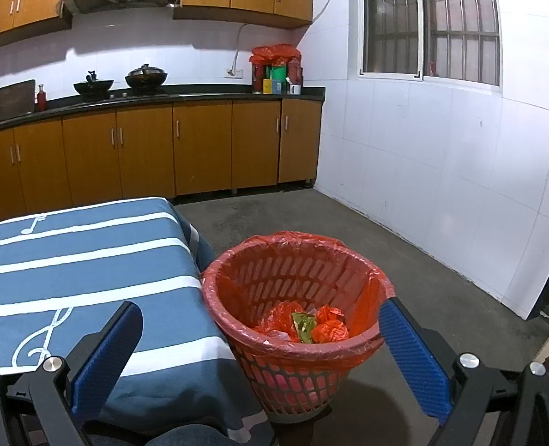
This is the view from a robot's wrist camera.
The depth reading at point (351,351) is 0.29 metres.
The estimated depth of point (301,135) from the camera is 2.18 metres.
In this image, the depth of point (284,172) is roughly 2.25 metres.
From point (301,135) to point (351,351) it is 2.07 metres.
